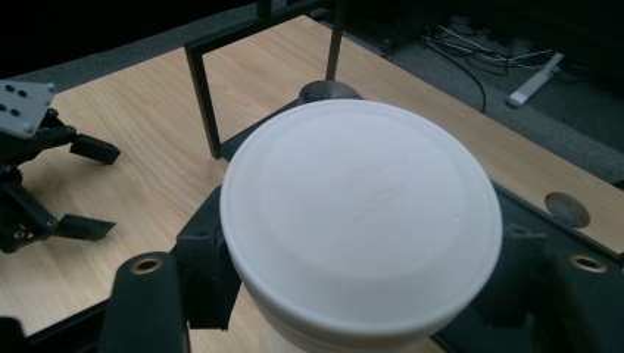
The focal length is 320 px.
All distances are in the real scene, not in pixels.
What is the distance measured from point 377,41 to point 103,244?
1.96 m

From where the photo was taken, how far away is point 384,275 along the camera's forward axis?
5.8 cm

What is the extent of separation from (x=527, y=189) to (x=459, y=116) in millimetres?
137

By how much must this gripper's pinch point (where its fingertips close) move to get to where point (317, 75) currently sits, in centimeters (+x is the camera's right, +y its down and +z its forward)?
(-0.1, -16.2, 38.0)

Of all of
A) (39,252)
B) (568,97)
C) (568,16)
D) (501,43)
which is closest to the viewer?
(568,16)

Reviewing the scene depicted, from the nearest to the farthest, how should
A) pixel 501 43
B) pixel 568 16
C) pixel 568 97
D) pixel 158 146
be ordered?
pixel 568 16 → pixel 158 146 → pixel 568 97 → pixel 501 43

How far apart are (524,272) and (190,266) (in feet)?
0.24

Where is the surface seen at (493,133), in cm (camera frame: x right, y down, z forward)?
(25.9, -6.2, 45.4)

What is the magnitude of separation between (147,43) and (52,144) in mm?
1424

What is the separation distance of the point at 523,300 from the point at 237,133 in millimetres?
365

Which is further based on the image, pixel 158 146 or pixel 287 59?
pixel 287 59

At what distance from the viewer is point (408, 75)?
522 millimetres

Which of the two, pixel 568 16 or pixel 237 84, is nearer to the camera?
pixel 568 16

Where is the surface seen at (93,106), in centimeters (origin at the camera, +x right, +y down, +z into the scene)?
(-27.6, -8.9, 40.2)

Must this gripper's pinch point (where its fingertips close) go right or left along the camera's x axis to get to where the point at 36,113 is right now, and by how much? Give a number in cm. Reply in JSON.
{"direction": "left", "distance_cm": 20.9}

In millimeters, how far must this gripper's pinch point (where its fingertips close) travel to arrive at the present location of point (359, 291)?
58

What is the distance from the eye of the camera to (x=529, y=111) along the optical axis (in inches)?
67.51

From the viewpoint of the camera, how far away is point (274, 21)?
30.9cm

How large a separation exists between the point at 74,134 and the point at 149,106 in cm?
11.0

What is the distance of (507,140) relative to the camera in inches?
17.57

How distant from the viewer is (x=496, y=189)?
0.37 metres

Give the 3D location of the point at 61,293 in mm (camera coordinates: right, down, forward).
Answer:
(-208, 97, 263)

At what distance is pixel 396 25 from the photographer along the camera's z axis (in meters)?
1.80

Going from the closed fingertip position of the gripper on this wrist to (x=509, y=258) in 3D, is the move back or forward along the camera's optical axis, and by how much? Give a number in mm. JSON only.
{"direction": "back", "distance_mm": 43}

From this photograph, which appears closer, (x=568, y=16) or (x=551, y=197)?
(x=568, y=16)

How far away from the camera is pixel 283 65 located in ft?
1.64

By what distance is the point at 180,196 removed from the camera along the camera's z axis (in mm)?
333
